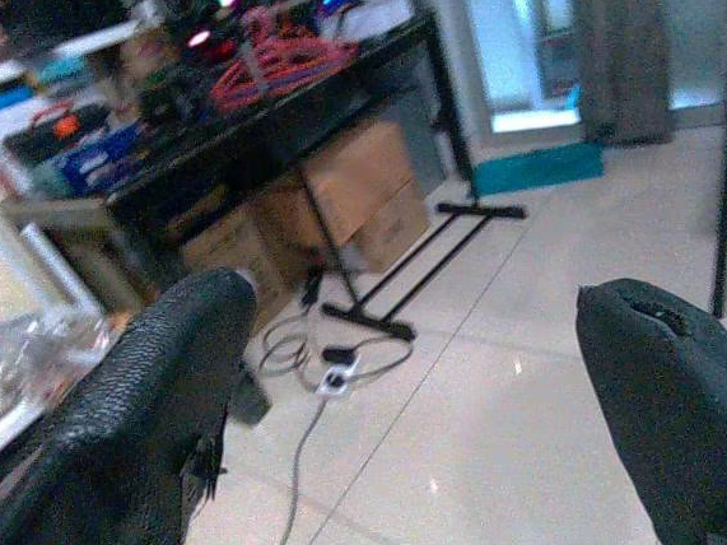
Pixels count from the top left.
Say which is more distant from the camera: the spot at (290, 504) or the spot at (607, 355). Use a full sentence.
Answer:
Between the spot at (290, 504) and the spot at (607, 355), the object deeper in the scene is the spot at (290, 504).
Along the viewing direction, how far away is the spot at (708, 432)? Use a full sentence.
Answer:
The estimated depth of the spot at (708, 432) from the camera is 6.6cm.
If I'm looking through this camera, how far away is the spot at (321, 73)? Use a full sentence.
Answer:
From where the picture was taken, the spot at (321, 73) is about 118.1cm away.
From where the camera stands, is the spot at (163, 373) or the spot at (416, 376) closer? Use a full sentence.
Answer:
Of the spot at (163, 373) and the spot at (416, 376), nearest the camera position is the spot at (163, 373).
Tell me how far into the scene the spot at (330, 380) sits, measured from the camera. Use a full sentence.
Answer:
Relative to the camera, the spot at (330, 380) sits at a depth of 127.8cm.
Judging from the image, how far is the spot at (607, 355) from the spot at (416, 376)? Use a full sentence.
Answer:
A string stretched from the spot at (607, 355) to the spot at (416, 376) would measure 119.7cm.
